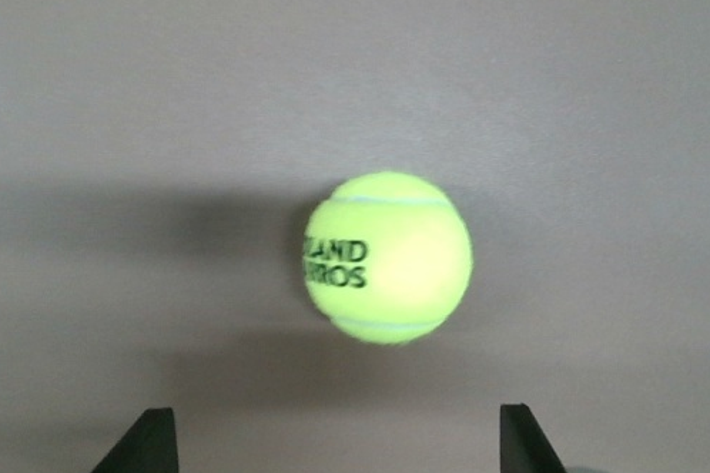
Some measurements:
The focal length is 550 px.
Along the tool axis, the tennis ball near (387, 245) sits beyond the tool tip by 4 cm.
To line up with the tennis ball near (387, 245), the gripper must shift right.
